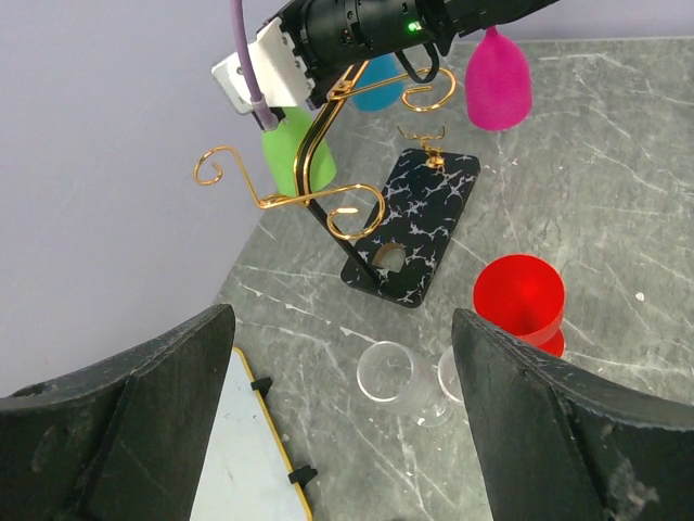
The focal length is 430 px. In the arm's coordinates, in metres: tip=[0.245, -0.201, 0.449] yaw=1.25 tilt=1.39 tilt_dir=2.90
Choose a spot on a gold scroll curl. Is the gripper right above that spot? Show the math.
Gold scroll curl: pixel (271, 201)
Going straight down, the gripper lands at: (500, 445)
Gap right in the image ≈ -0.154 m
Gap up in the image ≈ 0.204 m
Image right, in the arm's axes = (cos(yaw), sin(yaw)) = (cos(1.25), sin(1.25)) = (0.315, 0.949)
Image up, in the arm's axes = (-sin(yaw), cos(yaw)) = (-0.949, 0.315)
Move = gap right * image right + gap up * image up = -0.154 * (0.315, 0.949) + 0.204 * (-0.949, 0.315) = (-0.242, -0.082) m
Goal = tip + move = (0.245, -0.201) + (-0.242, -0.082) = (0.003, -0.283) m
Distance to move = sqrt((-0.242)^2 + (-0.082)^2) = 0.256 m
Lined up (within 0.02 m)? 0.256 >= 0.02, so no
